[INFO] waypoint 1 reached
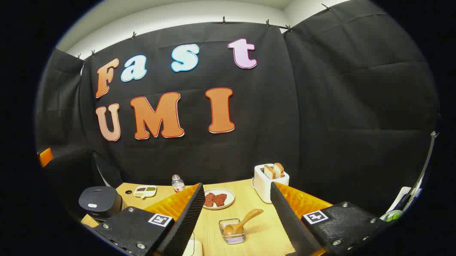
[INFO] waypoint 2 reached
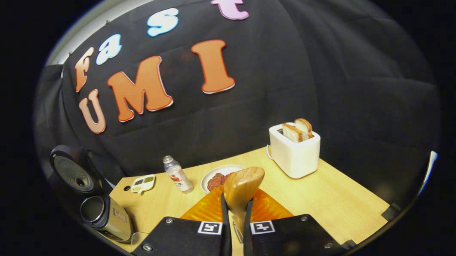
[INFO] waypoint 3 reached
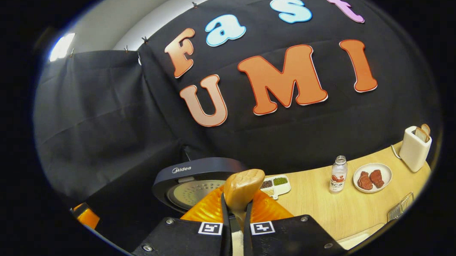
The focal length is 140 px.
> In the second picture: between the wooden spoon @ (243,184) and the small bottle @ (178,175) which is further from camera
The small bottle
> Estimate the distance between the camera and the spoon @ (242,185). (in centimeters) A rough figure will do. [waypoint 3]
About 10 centimetres
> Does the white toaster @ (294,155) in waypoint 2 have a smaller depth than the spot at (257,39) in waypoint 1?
Yes
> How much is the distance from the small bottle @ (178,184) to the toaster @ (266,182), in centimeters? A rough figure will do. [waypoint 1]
About 42 centimetres
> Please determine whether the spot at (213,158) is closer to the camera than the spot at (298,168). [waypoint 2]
No
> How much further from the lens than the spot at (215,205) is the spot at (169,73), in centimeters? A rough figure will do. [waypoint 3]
About 75 centimetres
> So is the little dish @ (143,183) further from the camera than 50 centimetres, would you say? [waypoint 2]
Yes
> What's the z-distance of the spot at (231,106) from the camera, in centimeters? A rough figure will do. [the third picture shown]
About 74 centimetres
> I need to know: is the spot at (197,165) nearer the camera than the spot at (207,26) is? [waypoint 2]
No
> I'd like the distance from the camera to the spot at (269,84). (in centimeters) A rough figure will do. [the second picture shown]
About 66 centimetres
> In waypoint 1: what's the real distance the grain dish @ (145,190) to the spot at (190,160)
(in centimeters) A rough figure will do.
About 41 centimetres
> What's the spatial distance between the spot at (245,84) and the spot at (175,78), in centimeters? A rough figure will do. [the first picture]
About 46 centimetres
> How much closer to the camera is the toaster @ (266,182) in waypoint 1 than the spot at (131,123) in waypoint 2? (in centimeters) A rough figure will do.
12 centimetres
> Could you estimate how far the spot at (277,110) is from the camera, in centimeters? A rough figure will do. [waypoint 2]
About 71 centimetres
